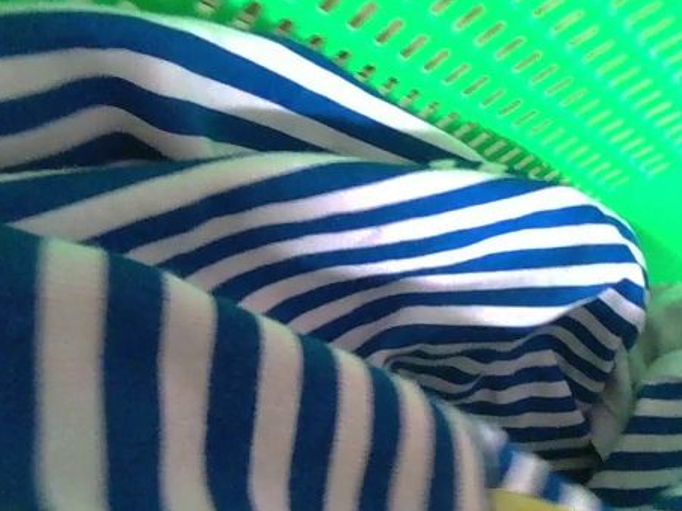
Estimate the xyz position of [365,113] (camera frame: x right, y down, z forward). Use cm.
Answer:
(0.5, -2.8, 12.3)

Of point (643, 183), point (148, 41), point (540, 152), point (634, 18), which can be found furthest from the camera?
point (643, 183)

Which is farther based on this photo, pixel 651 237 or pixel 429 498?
pixel 651 237

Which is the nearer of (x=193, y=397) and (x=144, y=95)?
(x=193, y=397)

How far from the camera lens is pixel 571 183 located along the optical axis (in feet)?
0.59

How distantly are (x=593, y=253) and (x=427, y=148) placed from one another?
0.05m

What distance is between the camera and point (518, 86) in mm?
141

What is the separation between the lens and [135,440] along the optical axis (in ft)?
0.21

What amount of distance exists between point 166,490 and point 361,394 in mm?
27

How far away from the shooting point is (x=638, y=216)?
0.20 metres

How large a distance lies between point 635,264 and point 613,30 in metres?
0.06

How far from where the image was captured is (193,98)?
104 mm

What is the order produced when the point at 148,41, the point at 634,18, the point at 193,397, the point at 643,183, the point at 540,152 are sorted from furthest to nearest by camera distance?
1. the point at 643,183
2. the point at 540,152
3. the point at 634,18
4. the point at 148,41
5. the point at 193,397

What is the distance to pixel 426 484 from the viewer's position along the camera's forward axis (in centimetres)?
7.6

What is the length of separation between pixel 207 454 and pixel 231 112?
2.48 inches

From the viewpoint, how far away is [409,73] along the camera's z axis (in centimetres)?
13.1

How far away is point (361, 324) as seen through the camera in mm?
127

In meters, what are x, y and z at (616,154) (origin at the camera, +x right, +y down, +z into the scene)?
(0.081, -0.030, 0.172)

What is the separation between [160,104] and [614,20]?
0.10 m

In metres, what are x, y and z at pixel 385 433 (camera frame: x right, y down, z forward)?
(0.006, 0.024, 0.077)

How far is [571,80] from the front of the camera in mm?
142

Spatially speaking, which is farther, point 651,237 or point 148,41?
point 651,237
